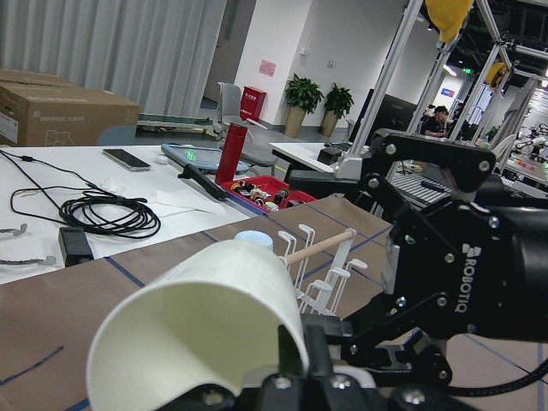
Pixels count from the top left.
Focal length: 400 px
**Question:** Given the spot at pixel (233,299) and the spot at pixel (322,271), return the one closer to the camera.
**Answer:** spot at pixel (233,299)

**Question:** Please tell me the depth of the spot at pixel (390,273) as seen from the camera. Report lengths in millimetres.
**Answer:** 210

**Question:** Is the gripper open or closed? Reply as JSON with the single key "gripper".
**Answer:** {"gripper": "closed"}

**Question:** Is the spot at pixel (42,107) nearer the camera than the spot at pixel (14,319), or is it the reverse?
**Answer:** spot at pixel (14,319)

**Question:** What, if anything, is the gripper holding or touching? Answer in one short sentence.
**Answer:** The gripper is holding a white cup.

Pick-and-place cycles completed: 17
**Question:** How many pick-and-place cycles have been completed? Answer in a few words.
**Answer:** 17 cycles

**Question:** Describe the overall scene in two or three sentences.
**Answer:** A robot's wrist camera looks over a work table partly covered in brown paper with blue lines, with a white rack and a red tray of small items on it. Beside it is a white surface with a coiled black cable, a phone and a cardboard box. Behind are potted plants, a chair, metal frames and a person in an indoor workspace.

